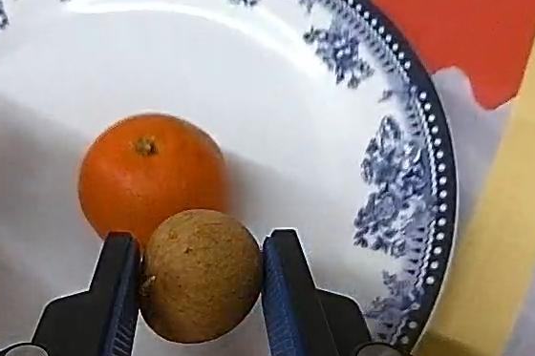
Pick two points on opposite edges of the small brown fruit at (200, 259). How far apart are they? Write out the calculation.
Actual size ≈ 2.7 cm
Edge pixels: (200, 209), (200, 342)
Size in pixels = 342 - 209 = 133 px
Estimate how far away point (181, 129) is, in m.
0.155
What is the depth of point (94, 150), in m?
0.156
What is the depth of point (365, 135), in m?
0.173
